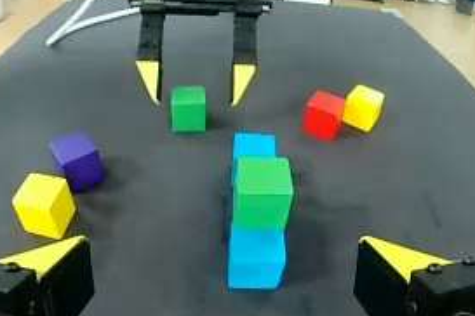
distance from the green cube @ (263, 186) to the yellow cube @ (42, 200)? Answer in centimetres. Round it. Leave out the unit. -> 14
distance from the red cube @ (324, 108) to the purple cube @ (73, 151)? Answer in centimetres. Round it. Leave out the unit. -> 21
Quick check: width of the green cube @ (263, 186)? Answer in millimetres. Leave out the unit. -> 31
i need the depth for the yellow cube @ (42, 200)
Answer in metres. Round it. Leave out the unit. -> 0.20
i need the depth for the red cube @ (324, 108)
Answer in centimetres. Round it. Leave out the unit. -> 32
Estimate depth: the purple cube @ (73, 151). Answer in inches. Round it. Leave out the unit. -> 10
